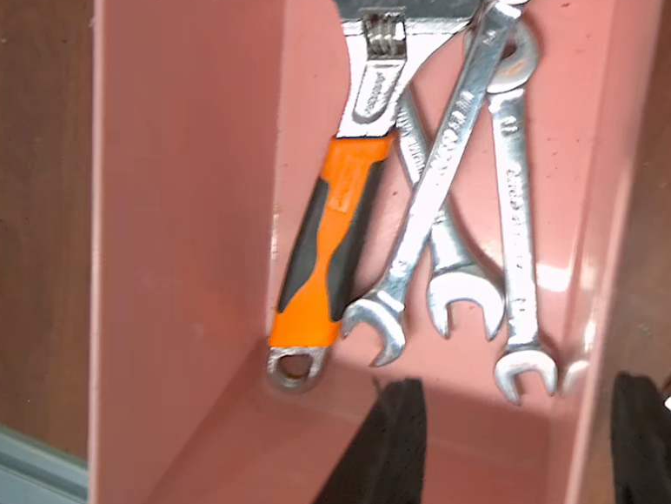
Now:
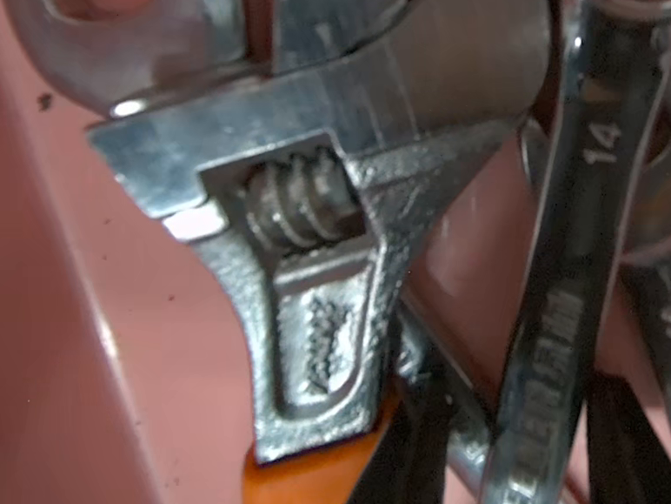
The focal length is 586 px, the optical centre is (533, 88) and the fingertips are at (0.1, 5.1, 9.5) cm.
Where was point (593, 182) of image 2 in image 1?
[484, 52]
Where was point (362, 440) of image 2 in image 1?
[377, 136]
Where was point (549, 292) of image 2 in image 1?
[459, 95]
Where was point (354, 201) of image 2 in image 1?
[405, 37]
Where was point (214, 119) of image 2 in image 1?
out of view
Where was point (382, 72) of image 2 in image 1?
out of view
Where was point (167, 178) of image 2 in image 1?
[351, 9]
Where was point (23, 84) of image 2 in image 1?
out of view
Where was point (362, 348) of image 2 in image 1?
[389, 100]
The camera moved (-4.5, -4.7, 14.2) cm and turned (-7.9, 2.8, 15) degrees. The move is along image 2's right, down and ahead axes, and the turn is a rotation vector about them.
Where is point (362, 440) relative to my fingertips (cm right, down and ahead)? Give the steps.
In image 1: (377, 136)
Lens distortion: small
With the camera's turn undone = (377, 136) rotated by (7.9, -2.8, -15) degrees = (355, 99)
Shift in y = 99 - 440 = -341 px
Pixels from centre = 99 - 88 = 11 px
Depth = (focal length × move down - pixels from centre × move ahead) / shift = (586 × (-4.7) - 11 × 14.2) / (-341) = (-2754.2 - 156.2) / (-341) = -2910.4 / (-341) = 8.5 cm
Right of the camera ≈ -2.5 cm
Down from the camera ≈ 4.8 cm
From the fingertips = (right, down, depth) - fingertips = (-2.5, 4.8, 8.5) - (0.1, 5.1, 9.5) = (-2.6, -0.3, -1.0) cm
Between the fingers? maybe
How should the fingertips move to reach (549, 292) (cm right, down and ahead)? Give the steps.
In image 1: (459, 95)
Lens distortion: small
With the camera's turn undone = (459, 95) rotated by (7.9, -2.8, -15) degrees = (423, 38)
Shift in y = 38 - 292 = -254 px
Pixels from centre = 38 - 88 = -50 px
Depth = (focal length × move down - pixels from centre × move ahead) / shift = (586 × (-4.7) - (-50) × 14.2) / (-254) = (-2754.2 - (-710)) / (-254) = -2044.2 / (-254) = 8.0 cm
Right of the camera ≈ 0.2 cm
Down from the camera ≈ 2.6 cm
From the fingertips = (right, down, depth) - fingertips = (0.2, 2.6, 8.0) - (0.1, 5.1, 9.5) = (0.1, -2.5, -1.5) cm
Between the fingers? no
